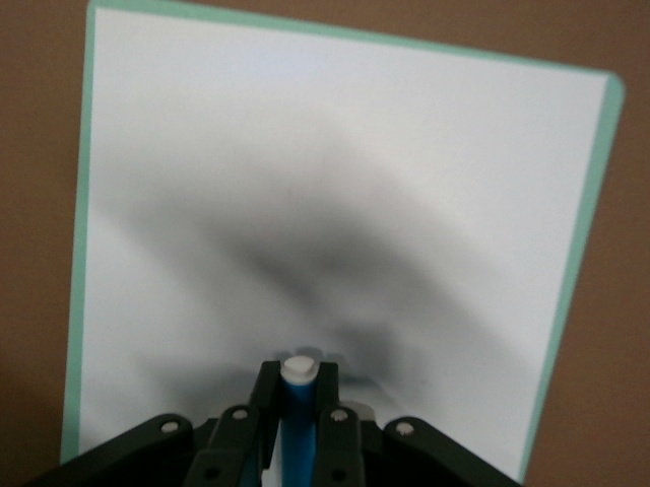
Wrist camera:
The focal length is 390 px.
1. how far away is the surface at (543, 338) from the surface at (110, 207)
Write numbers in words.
twenty centimetres
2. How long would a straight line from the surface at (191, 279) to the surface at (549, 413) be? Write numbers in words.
eighteen centimetres
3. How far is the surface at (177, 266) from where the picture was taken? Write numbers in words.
seventeen centimetres
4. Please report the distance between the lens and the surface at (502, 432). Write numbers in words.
eighteen centimetres
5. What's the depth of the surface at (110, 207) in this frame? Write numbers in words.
seventeen centimetres
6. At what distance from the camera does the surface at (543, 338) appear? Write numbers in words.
eighteen centimetres
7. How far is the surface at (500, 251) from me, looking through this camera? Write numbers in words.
seventeen centimetres
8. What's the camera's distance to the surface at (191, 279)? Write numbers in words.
seventeen centimetres
